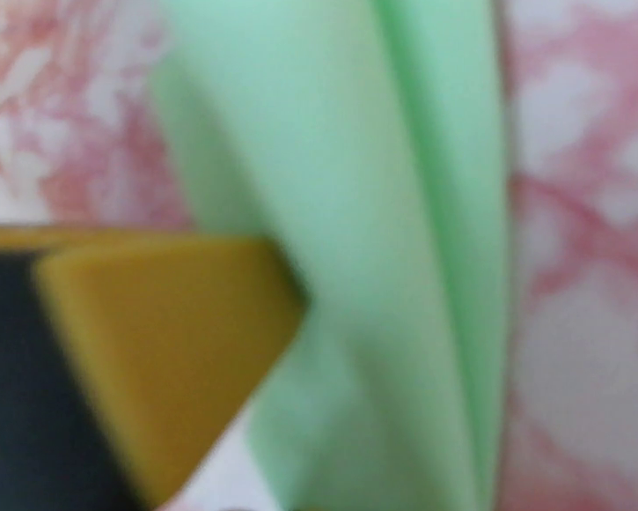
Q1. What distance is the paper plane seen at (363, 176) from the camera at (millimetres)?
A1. About 76 millimetres

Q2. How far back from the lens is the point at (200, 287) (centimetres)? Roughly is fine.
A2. About 7 centimetres

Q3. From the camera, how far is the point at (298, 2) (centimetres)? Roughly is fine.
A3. About 7 centimetres

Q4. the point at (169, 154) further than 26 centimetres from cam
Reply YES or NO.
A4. NO

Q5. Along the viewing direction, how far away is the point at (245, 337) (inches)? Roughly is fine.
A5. About 3 inches

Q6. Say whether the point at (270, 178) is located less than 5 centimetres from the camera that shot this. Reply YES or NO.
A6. NO

